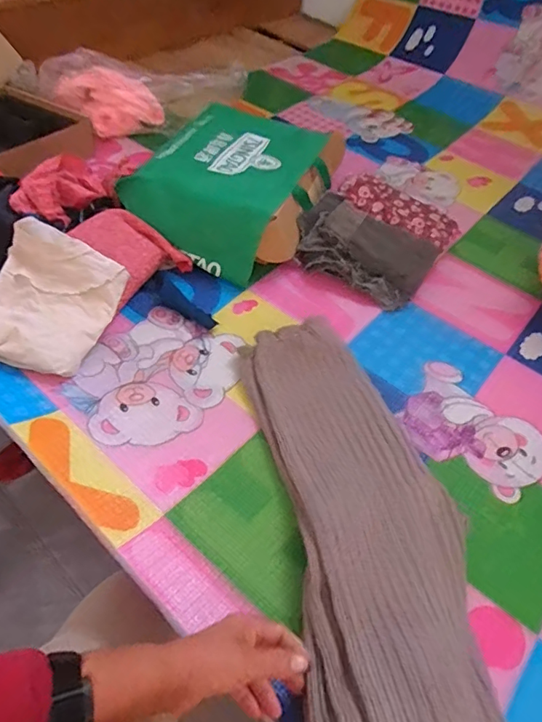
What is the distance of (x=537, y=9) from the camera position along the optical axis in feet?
4.750

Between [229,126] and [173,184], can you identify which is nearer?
[173,184]

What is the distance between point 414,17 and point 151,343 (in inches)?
61.23

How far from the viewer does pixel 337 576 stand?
52.4 cm

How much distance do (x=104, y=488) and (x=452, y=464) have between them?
1.497 ft

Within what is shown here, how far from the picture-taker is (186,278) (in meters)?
0.885

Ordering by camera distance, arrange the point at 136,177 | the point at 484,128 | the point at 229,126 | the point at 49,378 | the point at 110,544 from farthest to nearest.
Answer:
1. the point at 484,128
2. the point at 229,126
3. the point at 136,177
4. the point at 49,378
5. the point at 110,544

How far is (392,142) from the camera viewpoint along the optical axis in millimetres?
1329

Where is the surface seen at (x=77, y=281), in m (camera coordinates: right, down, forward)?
(-0.293, -0.121, 0.766)

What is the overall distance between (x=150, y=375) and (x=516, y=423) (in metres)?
0.544

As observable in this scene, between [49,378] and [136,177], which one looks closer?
[49,378]

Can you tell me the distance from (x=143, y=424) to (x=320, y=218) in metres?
0.520

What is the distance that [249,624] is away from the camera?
45.5 centimetres

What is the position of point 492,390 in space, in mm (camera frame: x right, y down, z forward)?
(343, 46, 783)

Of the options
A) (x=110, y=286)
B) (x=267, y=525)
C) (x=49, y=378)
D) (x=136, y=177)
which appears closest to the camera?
(x=267, y=525)

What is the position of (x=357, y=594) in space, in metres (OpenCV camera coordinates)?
(0.087, 0.234, 0.507)

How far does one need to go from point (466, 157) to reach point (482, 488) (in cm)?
92.5

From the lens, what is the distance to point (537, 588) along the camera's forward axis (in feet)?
1.968

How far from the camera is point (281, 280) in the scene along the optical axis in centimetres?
90.2

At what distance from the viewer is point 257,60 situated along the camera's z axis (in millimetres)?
1741

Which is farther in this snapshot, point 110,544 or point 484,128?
point 484,128

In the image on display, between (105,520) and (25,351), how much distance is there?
266 millimetres

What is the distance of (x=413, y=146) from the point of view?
133.8 cm
